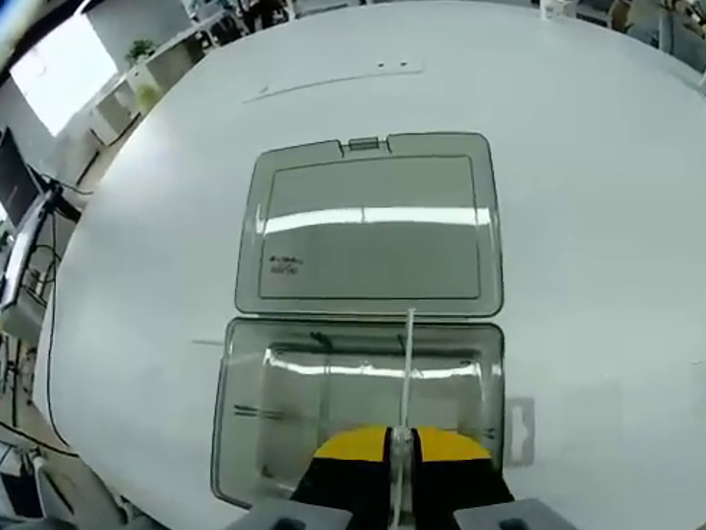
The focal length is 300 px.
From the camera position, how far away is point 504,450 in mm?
122

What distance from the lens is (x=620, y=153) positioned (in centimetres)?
22.9

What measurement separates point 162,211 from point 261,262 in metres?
0.264

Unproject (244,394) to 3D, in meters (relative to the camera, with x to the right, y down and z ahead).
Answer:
(-0.076, 0.085, 0.182)

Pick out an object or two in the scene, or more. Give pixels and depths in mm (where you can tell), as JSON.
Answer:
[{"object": "white table", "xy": [626, 202], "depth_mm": 200}, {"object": "single thin divider", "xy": [405, 374]}]

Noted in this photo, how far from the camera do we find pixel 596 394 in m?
0.140

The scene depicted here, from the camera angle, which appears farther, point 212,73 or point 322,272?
point 212,73

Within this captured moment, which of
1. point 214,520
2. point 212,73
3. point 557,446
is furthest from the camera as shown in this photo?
point 212,73

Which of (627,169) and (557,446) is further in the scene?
(627,169)

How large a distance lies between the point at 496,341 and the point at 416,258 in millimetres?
66

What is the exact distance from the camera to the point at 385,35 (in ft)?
1.609

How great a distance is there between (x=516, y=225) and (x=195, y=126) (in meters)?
0.541

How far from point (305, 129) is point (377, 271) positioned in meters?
0.251

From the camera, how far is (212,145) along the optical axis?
1.301ft

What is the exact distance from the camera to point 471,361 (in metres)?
0.175

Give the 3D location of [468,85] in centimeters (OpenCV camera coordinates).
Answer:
(14.5, -24.7, 33.2)

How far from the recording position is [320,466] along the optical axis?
0.075 meters

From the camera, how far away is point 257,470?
0.172m
